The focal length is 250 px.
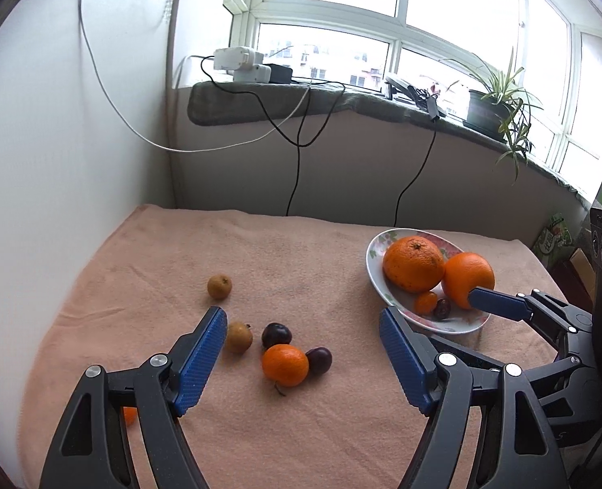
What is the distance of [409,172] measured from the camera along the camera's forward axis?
0.477 m

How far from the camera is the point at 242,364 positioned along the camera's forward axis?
7.54 inches

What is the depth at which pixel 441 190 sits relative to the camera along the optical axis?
1.647 feet

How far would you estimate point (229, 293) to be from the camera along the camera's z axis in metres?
0.253

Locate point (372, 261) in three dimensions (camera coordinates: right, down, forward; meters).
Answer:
(0.083, 0.020, 0.278)

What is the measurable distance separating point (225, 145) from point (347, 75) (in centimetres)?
95.1

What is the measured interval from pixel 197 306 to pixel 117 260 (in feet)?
0.458

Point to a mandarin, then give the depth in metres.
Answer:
(285, 364), 0.169 metres

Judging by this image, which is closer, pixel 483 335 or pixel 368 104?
pixel 483 335

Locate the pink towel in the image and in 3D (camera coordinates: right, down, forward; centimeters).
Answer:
(308, 258), at (0.9, 1.7, 30.9)

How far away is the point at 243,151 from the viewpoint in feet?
1.467

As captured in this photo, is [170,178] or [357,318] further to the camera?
[170,178]

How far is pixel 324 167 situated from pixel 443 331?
36.6cm

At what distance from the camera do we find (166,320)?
0.211m

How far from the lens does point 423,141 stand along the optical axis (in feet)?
1.436

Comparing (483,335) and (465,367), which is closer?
(465,367)

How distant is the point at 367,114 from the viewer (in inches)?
16.09

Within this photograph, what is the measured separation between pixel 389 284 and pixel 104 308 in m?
0.323

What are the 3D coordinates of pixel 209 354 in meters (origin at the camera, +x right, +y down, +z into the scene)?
(-0.037, 0.045, 0.089)
